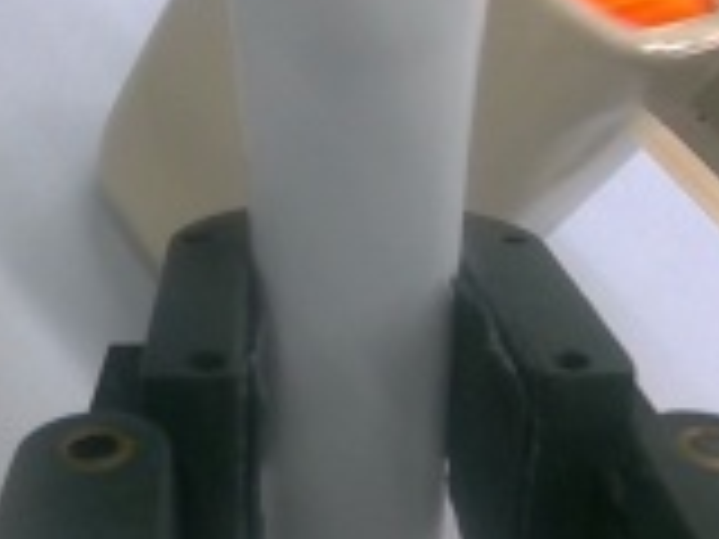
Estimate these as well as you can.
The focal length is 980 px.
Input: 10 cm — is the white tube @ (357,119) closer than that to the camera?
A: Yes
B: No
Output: A
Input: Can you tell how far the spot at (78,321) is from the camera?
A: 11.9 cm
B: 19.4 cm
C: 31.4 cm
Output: B
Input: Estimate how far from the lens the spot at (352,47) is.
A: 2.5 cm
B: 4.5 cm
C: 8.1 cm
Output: C
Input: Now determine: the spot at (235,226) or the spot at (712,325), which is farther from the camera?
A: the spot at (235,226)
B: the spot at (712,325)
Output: B
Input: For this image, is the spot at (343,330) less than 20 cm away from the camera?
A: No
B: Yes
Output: B
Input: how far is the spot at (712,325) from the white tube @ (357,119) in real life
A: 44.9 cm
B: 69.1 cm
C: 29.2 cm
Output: C
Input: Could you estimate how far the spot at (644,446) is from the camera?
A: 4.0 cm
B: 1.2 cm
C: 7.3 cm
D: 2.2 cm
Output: C
